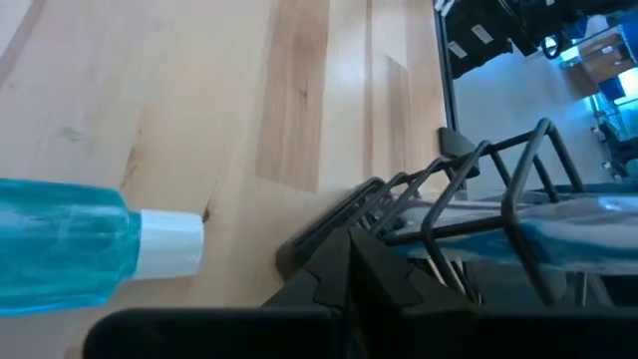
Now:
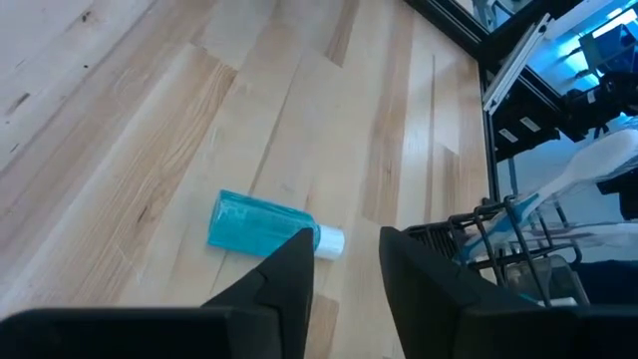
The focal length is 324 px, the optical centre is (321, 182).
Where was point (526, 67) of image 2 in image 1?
out of view
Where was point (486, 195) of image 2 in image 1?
[444, 125]
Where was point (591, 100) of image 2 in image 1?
[549, 2]
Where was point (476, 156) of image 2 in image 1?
[427, 70]
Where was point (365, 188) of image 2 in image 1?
[261, 125]
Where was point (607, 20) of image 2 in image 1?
out of view
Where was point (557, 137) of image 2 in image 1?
[509, 50]
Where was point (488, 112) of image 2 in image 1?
[441, 12]
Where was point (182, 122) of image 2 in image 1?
out of view
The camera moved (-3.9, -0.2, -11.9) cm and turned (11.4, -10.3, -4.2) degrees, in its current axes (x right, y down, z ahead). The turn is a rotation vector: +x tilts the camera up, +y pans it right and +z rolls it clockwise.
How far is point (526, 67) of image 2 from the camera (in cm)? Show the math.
Same point in image 1: out of view, so can't triangulate
Depth by eye ~ 58.1 cm
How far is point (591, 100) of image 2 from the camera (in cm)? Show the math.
Same point in image 1: (549, 2)
Lens distortion: small
Without the rotation = (549, 2) rotated by (-11.4, 10.3, 4.2) degrees = (635, 78)
Disparity in x = 635 - 591 = 44 px
Pixels from centre = 635 - 321 = 314 px
Depth = (focal length * move right - pixels from centre * move ahead) / disparity = (324 * (-3.9) - 314 * (-11.9)) / 44 = (-1263.6 - (-3736.6)) / 44 = 2473 / 44 = 56.2 cm
